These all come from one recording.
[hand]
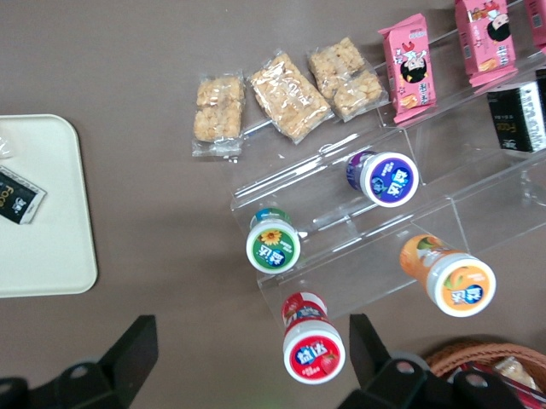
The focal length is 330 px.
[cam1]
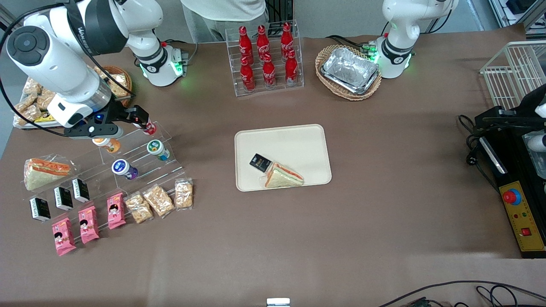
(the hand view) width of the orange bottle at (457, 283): 48 mm
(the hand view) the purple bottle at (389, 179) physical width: 54 mm
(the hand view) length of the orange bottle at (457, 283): 92 mm
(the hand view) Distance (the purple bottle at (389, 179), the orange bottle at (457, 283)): 112 mm
